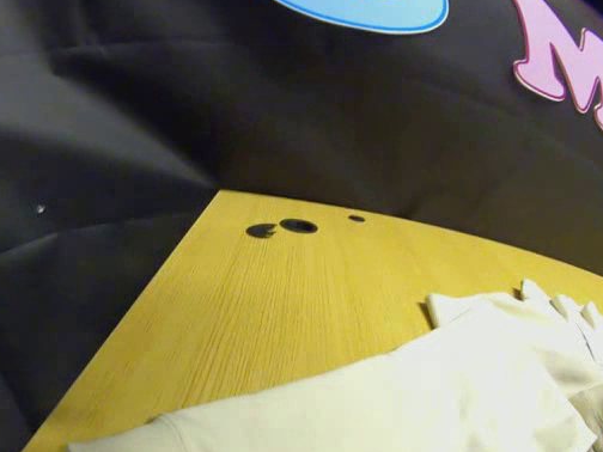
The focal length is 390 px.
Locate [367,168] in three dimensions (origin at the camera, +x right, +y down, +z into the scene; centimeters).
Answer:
(11.4, -10.9, 62.4)

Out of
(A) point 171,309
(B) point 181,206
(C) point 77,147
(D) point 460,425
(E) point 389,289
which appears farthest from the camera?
(B) point 181,206

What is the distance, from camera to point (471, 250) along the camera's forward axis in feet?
2.06

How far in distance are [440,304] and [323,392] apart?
0.21 meters

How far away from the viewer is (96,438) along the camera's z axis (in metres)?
0.16

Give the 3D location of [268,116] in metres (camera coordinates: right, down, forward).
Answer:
(-0.037, -0.190, 0.570)

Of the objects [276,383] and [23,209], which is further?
[23,209]

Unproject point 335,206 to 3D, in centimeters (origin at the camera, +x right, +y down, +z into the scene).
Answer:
(6.3, -4.1, 69.3)

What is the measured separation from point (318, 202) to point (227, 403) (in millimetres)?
526

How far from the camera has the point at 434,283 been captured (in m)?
0.47

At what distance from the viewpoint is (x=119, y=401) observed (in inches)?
7.55

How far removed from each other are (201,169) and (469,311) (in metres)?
0.47

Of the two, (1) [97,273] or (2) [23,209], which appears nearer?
(2) [23,209]

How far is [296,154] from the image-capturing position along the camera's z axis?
2.014 feet

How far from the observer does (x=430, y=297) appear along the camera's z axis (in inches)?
16.01

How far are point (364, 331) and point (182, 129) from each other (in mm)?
442

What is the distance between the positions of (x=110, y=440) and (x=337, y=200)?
1.887 feet

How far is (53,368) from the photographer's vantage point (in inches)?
19.71

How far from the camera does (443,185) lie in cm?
63.1

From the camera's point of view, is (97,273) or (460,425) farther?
(97,273)

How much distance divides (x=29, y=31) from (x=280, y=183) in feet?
1.62

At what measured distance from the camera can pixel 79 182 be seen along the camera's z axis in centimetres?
52.1

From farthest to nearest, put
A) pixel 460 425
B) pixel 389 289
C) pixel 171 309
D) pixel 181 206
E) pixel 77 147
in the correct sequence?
1. pixel 181 206
2. pixel 77 147
3. pixel 389 289
4. pixel 171 309
5. pixel 460 425
